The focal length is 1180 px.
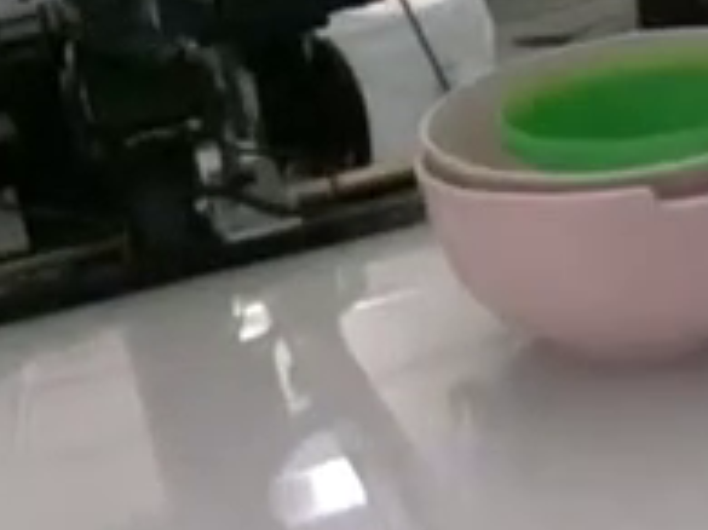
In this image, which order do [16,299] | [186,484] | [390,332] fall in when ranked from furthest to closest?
[16,299] → [390,332] → [186,484]

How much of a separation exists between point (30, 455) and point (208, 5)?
0.231m

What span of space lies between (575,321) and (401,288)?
0.192 m

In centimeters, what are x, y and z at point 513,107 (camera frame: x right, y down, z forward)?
(7.5, -7.4, 59.5)

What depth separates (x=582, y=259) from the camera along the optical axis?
0.492 meters

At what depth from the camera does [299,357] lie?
62.2 cm

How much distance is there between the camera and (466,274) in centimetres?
54.1

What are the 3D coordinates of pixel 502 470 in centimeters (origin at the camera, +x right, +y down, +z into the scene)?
(5.9, 8.3, 47.7)

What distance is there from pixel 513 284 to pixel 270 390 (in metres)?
0.141

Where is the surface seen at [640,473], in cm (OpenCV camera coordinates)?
(10.8, 8.1, 45.7)

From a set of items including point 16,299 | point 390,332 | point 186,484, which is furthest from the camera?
point 16,299

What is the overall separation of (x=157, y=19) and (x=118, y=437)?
0.649 ft

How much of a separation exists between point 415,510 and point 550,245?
0.122 m

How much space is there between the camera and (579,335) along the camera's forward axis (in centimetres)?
52.6

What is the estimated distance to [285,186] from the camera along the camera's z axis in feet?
2.803

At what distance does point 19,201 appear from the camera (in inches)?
42.01

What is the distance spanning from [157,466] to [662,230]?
0.785ft

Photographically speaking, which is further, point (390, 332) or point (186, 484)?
point (390, 332)

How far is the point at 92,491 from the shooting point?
517 mm

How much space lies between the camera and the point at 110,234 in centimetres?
78.9

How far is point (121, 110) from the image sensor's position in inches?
28.47

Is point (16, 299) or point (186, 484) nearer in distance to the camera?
point (186, 484)
